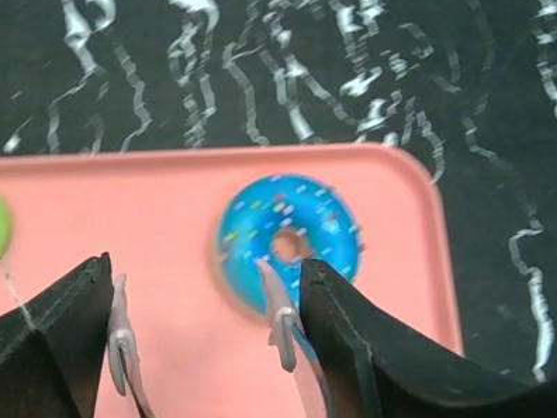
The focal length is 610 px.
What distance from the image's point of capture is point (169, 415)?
0.273 m

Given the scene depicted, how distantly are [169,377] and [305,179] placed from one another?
0.110 m

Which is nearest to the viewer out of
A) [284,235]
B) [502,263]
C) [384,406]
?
[384,406]

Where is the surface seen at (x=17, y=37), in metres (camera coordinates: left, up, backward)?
(0.136, 0.089, -0.306)

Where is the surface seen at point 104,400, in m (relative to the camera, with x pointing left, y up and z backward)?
(0.079, -0.086, -0.271)

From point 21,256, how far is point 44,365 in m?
0.205

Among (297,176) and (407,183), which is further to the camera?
(407,183)

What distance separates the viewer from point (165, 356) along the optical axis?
10.98 inches

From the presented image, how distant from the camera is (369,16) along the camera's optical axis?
0.339 meters

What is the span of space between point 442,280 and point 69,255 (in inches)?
7.07

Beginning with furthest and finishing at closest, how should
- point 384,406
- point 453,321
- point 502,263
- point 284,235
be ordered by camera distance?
point 502,263
point 453,321
point 284,235
point 384,406

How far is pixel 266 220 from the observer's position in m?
0.272

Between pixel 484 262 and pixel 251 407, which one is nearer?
pixel 251 407

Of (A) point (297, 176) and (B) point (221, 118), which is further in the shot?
(B) point (221, 118)

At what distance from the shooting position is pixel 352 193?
310mm

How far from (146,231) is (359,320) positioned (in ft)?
0.669

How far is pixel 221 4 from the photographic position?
0.327m

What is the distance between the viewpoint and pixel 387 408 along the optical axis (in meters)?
0.067

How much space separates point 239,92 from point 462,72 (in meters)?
0.123

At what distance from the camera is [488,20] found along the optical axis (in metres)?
0.350

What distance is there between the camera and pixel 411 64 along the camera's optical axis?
13.24 inches

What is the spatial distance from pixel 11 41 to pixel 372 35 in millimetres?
192

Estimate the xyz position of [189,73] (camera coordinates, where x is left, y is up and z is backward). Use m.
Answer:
(0.047, 0.071, -0.316)
